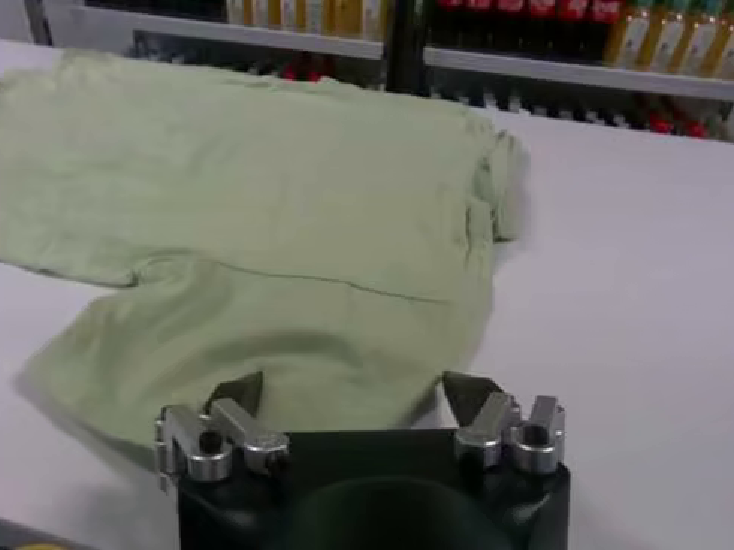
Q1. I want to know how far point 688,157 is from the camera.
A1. 50.5 cm.

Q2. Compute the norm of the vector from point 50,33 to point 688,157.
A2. 160.3 cm.

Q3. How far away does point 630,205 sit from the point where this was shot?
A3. 42.1 cm.

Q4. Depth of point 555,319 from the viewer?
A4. 30.7 cm.

